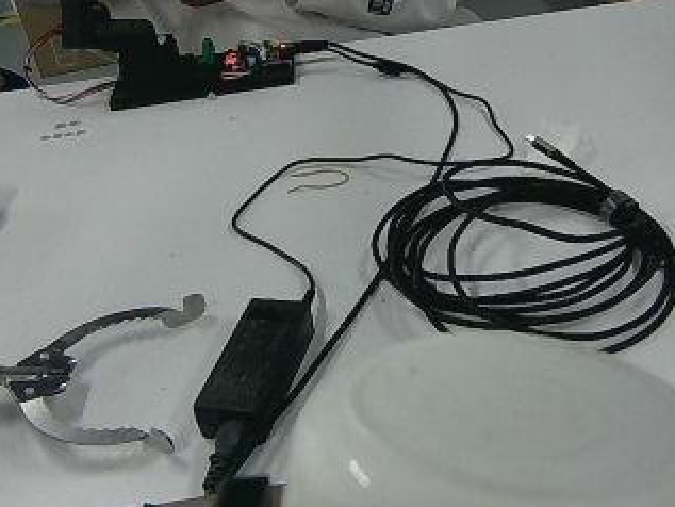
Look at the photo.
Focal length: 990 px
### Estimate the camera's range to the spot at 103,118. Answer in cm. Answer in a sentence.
From the viewpoint of this photo, the spot at 103,118 is 104.2 centimeters away.

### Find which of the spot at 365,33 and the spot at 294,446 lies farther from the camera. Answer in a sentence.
Out of the spot at 365,33 and the spot at 294,446, the one further from the camera is the spot at 365,33.

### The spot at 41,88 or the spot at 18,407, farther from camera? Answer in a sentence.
Of the spot at 41,88 and the spot at 18,407, the one sitting further away is the spot at 41,88.

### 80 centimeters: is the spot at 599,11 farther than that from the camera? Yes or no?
yes

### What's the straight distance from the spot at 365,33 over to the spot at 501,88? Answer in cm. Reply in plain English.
Straight-line distance, the spot at 365,33 to the spot at 501,88: 38.7 centimeters.

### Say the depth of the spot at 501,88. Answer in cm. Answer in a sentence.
The image puts the spot at 501,88 at a depth of 96.2 centimeters.

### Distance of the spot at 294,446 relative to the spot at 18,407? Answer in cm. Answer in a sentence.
Measured point to point, the spot at 18,407 and the spot at 294,446 are 62.0 centimeters apart.

